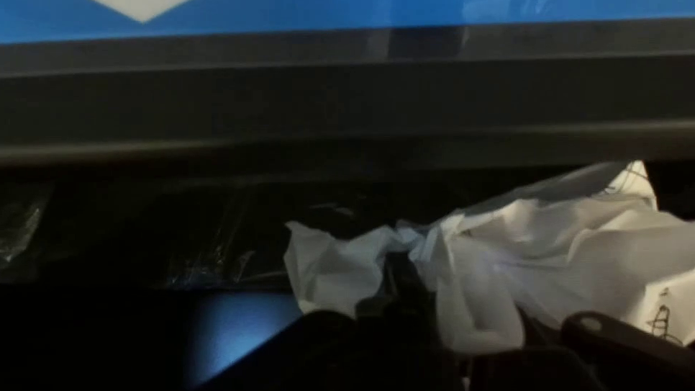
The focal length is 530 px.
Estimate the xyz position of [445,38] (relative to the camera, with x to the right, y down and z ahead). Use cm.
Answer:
(2.0, -3.1, 10.8)

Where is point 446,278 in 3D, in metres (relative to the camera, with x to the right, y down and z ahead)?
(0.026, 0.022, 0.138)

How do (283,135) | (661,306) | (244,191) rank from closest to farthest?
(283,135) → (661,306) → (244,191)

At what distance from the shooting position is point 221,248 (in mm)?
499

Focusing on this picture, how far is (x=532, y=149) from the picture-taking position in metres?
0.11

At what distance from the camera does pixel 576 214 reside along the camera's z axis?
0.15 m

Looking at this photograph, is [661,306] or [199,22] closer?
[199,22]

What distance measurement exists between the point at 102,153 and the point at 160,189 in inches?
14.67

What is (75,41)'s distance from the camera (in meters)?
0.11

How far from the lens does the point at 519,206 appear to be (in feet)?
0.49

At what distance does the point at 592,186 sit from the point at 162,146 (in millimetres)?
121

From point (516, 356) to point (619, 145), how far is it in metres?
0.05

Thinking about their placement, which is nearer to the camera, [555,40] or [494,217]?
[555,40]

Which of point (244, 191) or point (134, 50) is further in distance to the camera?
point (244, 191)

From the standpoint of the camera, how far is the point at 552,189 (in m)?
0.16

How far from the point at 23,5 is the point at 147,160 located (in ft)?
0.14

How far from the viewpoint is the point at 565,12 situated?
0.11m

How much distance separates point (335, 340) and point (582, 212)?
86 mm

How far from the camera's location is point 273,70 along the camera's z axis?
0.11 metres

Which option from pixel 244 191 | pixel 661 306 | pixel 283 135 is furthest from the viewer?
pixel 244 191

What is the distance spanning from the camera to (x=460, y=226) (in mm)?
150

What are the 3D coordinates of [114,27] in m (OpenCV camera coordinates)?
(-0.049, -0.035, 0.110)

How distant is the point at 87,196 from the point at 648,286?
32.8 centimetres
